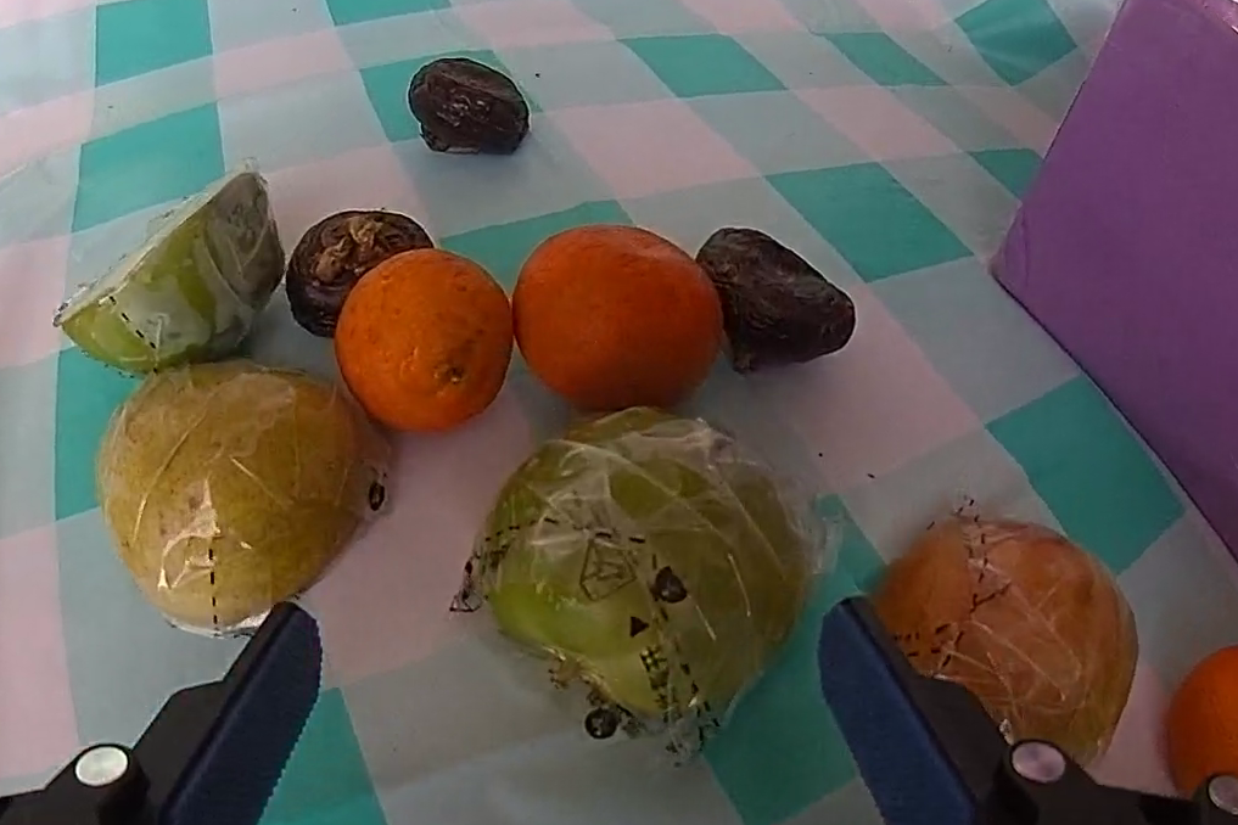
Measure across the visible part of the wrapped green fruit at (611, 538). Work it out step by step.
Physical span ≈ 5.3 cm
Endpoints: (527, 459), (757, 674)
Apparent span = √((757 - 527)² + (674 - 459)²) = 315 px
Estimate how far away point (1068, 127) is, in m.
0.175
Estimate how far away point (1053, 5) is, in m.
0.318
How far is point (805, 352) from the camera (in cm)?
16.9
